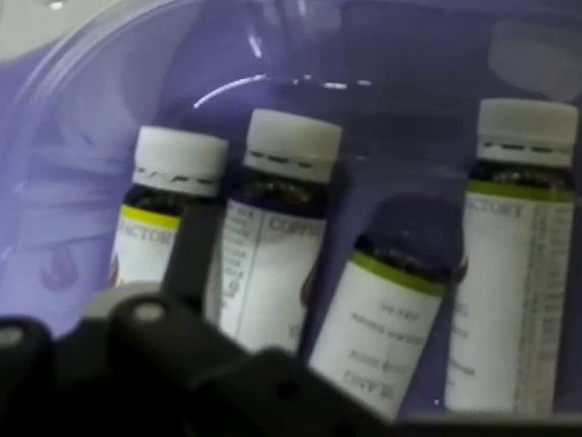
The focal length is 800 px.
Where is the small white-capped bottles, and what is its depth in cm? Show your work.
Location: (514, 279)
Endpoints: (464, 252), (568, 263)
Size in the image = √((568 - 464)² + (263 - 252)²) = 105 px
Real size ≈ 2.4 cm
Depth = focal length · real size / size in the image = 800 · 2.4 / 105 = 18.3 cm
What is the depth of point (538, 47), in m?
0.197
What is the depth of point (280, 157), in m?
0.191
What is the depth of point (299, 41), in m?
0.204
